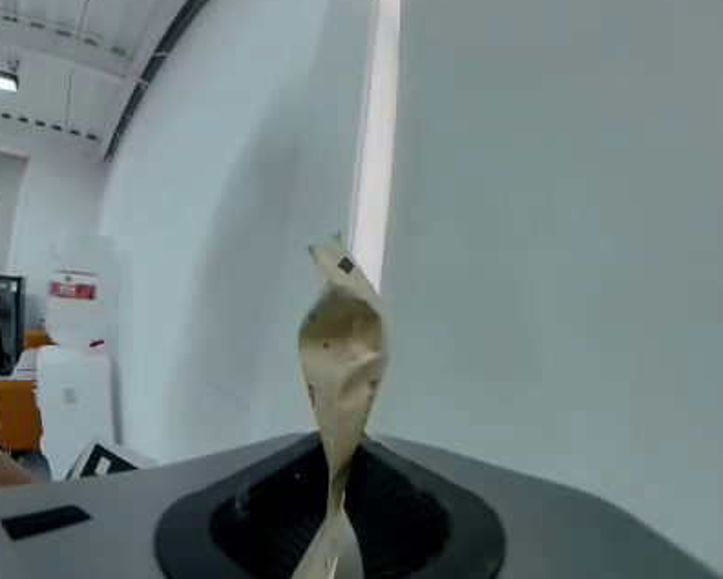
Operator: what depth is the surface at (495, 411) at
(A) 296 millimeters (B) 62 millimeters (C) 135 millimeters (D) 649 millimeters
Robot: A
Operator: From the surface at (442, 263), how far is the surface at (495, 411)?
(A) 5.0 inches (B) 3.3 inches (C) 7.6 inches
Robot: C
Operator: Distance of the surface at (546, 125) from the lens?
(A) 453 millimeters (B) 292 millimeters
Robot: B
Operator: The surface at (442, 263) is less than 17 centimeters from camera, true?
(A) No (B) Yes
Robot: A
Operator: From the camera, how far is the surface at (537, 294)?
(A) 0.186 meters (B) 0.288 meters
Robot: B
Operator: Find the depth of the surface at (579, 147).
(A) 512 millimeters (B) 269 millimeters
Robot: B
